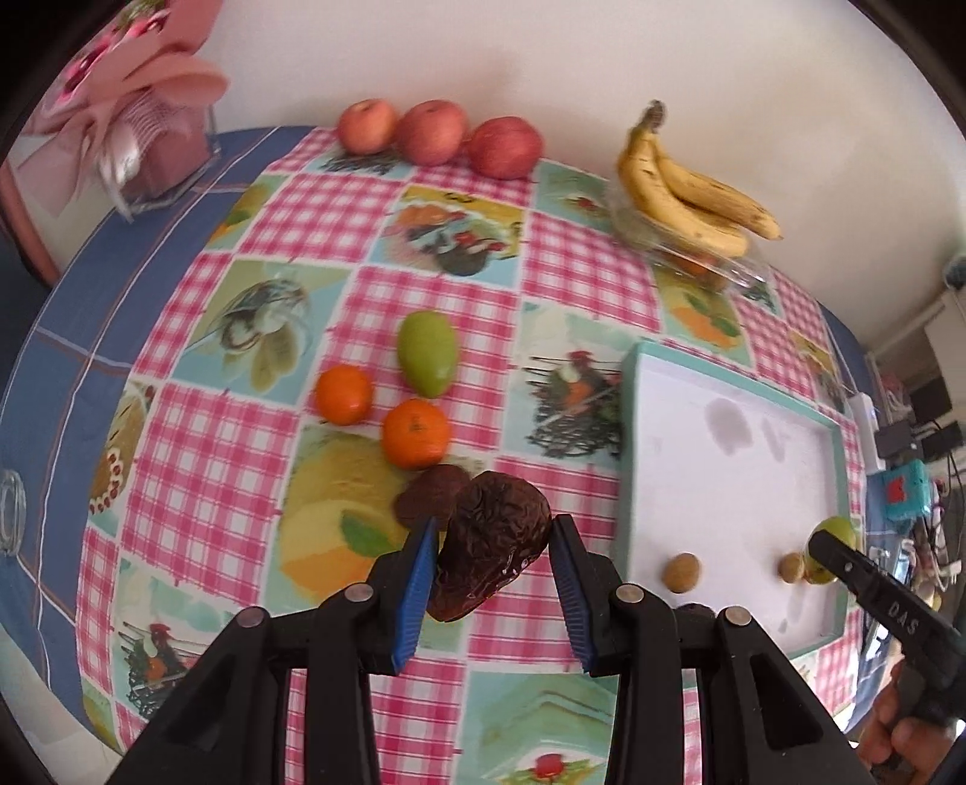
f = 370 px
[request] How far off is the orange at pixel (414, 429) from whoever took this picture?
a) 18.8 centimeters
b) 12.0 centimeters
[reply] a
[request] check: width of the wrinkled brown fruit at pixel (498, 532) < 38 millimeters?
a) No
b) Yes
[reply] b
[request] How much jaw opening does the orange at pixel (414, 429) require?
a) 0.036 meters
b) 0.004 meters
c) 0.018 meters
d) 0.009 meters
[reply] a
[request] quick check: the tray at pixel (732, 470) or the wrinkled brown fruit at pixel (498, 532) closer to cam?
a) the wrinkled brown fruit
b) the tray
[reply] a
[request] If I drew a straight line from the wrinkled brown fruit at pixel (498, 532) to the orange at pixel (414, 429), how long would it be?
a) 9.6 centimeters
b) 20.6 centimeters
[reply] a
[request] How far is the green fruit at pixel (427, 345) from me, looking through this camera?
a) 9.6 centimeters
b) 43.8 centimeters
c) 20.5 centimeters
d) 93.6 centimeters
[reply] c
